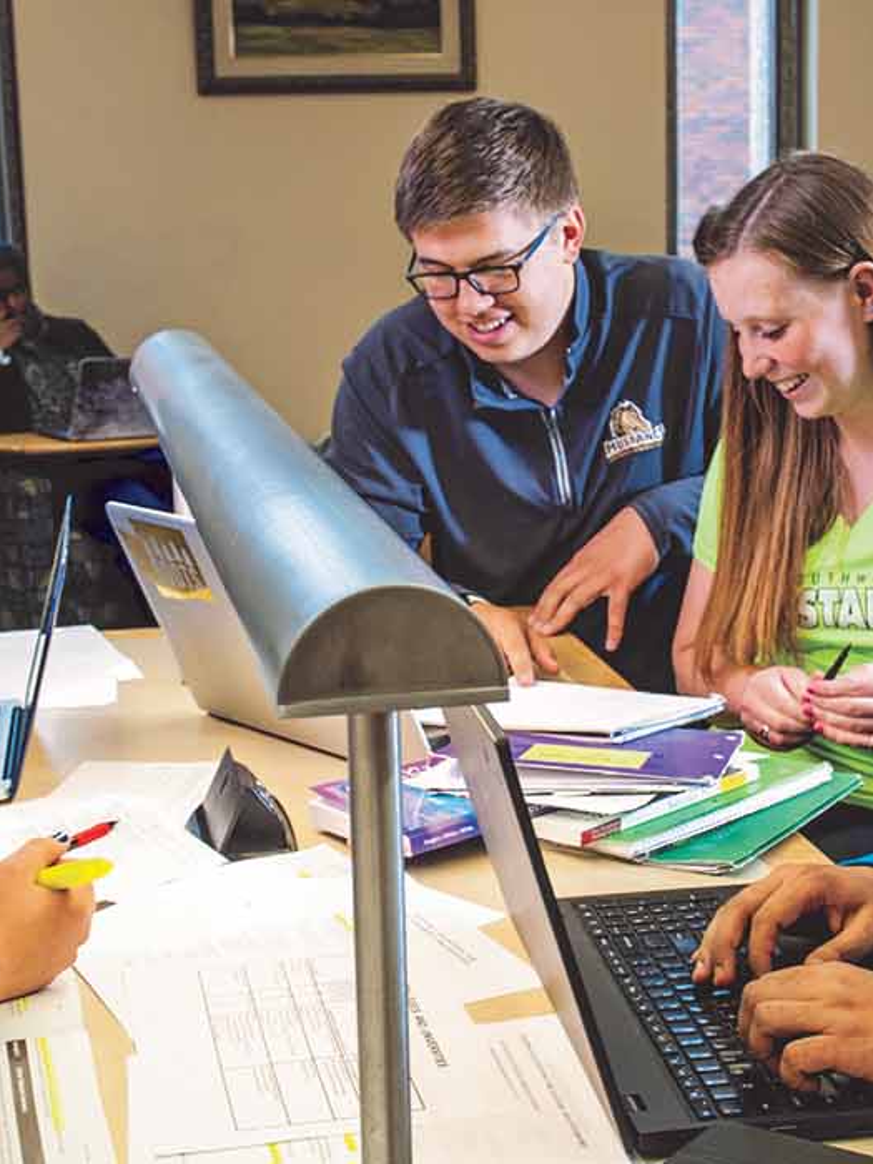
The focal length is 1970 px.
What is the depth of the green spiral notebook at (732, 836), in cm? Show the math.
Endpoints: (631, 862), (857, 775)
Actual size ≈ 20.8 cm
Apparent size = √((857 − 631)² + (862 − 775)²) = 242 px
Distance = focal length × actual size / apparent size = 1970 × 20.8 / 242 = 169.3 cm
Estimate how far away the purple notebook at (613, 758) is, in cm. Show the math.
Endpoints: (509, 753), (735, 753)
Actual size ≈ 20.9 cm
Apparent size = 735 − 509 = 226 px
Distance = focal length × actual size / apparent size = 1970 × 20.9 / 226 = 182.2 cm
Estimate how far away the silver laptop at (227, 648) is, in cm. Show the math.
Endpoints: (114, 504), (404, 761)
Actual size ≈ 42.0 cm
Apparent size = √((404 − 114)² + (761 − 504)²) = 387 px
Distance = focal length × actual size / apparent size = 1970 × 42.0 / 387 = 213.8 cm
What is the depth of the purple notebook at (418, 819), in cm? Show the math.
Endpoints: (309, 802), (480, 833)
Actual size ≈ 15.3 cm
Apparent size = √((480 − 309)² + (833 − 802)²) = 174 px
Distance = focal length × actual size / apparent size = 1970 × 15.3 / 174 = 173.2 cm
